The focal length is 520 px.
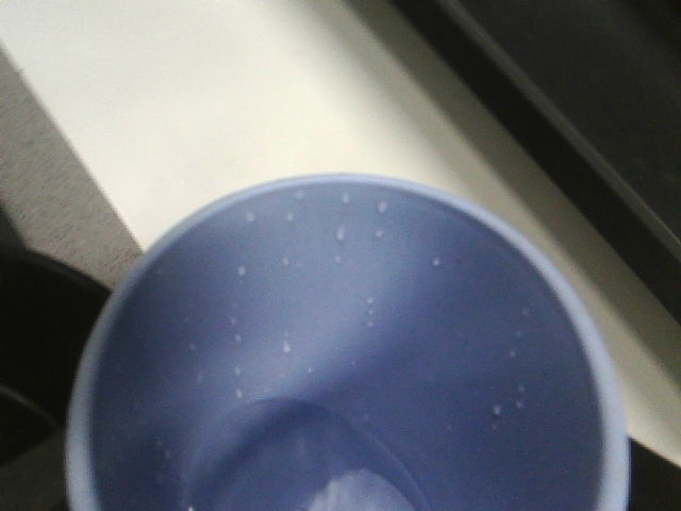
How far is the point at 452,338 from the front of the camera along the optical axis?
0.365 feet

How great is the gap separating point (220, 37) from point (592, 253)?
30.4 centimetres

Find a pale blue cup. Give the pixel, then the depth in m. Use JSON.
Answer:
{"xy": [342, 352], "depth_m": 0.127}

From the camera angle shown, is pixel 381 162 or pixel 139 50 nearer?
pixel 381 162

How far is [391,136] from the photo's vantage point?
35.9 cm

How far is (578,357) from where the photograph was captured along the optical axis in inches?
3.35

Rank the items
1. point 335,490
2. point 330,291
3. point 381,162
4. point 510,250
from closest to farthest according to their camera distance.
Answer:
point 510,250, point 330,291, point 335,490, point 381,162

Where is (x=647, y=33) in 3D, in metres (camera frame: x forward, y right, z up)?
(0.267, 0.157, 0.106)

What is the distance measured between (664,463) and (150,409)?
0.082 meters

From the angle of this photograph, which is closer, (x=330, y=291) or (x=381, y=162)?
(x=330, y=291)

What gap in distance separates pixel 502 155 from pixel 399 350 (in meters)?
0.241

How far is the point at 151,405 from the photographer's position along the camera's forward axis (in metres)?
0.097

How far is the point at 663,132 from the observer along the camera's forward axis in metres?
0.266

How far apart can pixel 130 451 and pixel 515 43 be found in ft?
0.886

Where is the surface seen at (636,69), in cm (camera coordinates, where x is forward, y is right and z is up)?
(26.9, 15.3, 8.8)

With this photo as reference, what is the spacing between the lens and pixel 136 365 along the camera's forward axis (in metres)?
0.090

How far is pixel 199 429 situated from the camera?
0.376ft

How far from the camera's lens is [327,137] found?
14.88 inches
